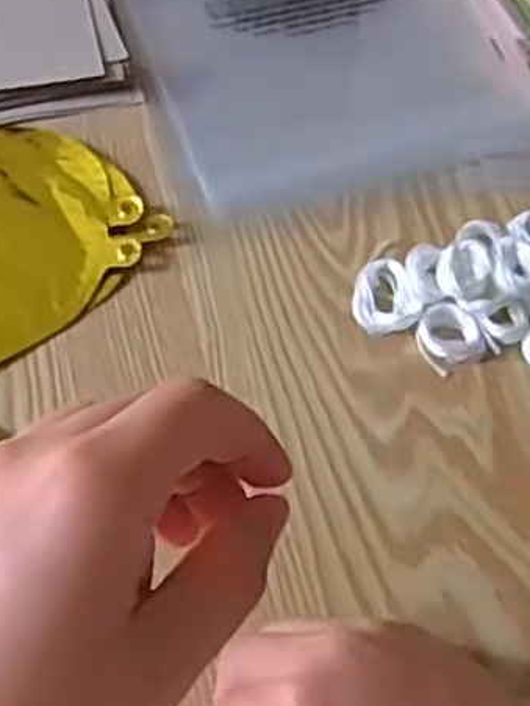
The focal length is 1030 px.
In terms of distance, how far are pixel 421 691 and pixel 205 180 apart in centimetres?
27.8

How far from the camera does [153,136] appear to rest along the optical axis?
520 millimetres

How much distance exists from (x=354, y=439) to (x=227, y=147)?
173 mm

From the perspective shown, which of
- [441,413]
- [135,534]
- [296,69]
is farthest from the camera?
[296,69]

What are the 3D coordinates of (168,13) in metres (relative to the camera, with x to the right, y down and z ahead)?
(-0.054, -0.189, 0.563)

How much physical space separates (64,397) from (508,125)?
0.886 ft

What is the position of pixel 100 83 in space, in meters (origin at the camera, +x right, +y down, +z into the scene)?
(-0.086, -0.141, 0.532)

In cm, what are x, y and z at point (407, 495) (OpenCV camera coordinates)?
(5.8, 5.8, 42.3)

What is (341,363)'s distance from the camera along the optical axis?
45.3 cm

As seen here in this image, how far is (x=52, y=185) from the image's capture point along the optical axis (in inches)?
19.45

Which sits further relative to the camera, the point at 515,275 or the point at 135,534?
the point at 515,275

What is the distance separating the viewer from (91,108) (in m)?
0.527

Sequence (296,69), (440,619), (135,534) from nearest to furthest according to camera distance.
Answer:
(135,534) < (440,619) < (296,69)

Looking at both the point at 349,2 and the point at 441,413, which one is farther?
the point at 349,2

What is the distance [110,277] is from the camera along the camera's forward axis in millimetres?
469

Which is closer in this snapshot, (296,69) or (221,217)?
(221,217)

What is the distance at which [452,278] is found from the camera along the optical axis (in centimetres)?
45.7

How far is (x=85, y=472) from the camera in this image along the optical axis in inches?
8.23

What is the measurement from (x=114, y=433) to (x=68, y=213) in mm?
290

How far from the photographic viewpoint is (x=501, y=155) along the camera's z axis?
522 millimetres

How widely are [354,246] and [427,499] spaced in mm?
131

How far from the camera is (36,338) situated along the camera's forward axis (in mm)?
454

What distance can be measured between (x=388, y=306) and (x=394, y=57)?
0.169 meters
